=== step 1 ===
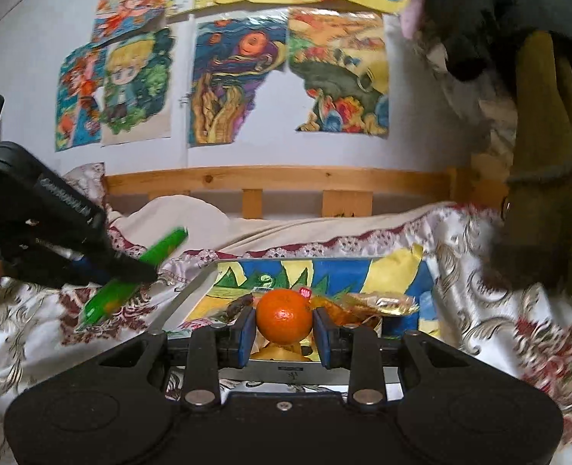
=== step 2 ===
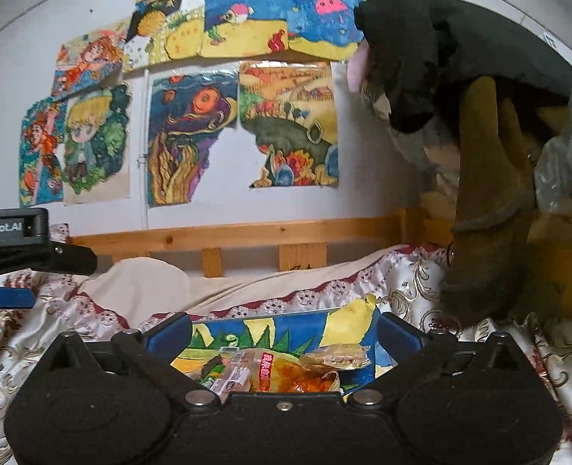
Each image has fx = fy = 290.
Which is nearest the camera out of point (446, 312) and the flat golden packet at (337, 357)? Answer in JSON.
{"result": "flat golden packet at (337, 357)"}
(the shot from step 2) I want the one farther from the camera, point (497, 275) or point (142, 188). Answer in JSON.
{"result": "point (142, 188)"}
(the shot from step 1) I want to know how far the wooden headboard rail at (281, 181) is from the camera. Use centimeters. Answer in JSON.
{"result_cm": 64.6}
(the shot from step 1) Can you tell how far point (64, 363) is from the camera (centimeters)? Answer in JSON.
{"result_cm": 23.5}
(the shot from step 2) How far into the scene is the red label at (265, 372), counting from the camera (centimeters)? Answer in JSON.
{"result_cm": 30.2}
